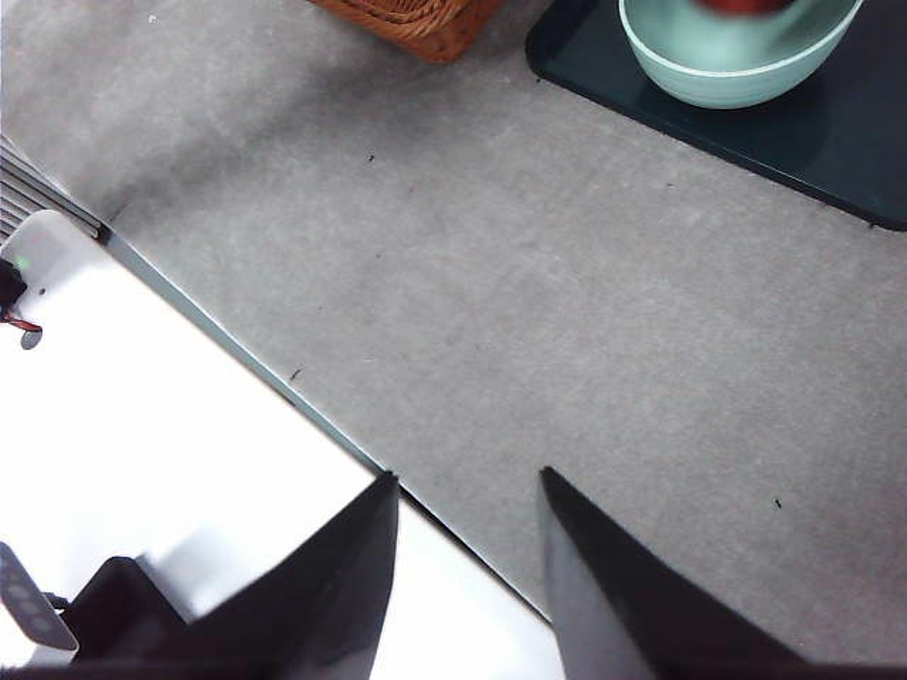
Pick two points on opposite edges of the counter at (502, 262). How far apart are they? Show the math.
Real span ≈ 25.4 cm
Opposite edges: (376, 461), (601, 108)
Span in the image = √((601 − 376)² + (461 − 108)²) = 419 px
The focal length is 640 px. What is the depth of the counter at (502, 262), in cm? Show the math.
Distance = focal length × real span ÷ span in the image = 640 × 25.4 ÷ 419 = 38.8 cm
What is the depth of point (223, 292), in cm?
43.5
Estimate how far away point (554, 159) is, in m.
0.394
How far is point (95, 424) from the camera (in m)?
0.423
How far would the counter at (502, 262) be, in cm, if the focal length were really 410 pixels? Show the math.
Distance = focal length × real span ÷ span in the image = 410 × 25.4 ÷ 419 = 24.9 cm
